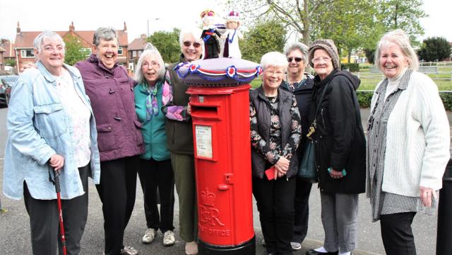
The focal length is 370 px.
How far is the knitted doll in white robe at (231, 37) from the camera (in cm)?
290.8
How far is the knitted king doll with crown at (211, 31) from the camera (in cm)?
287.1
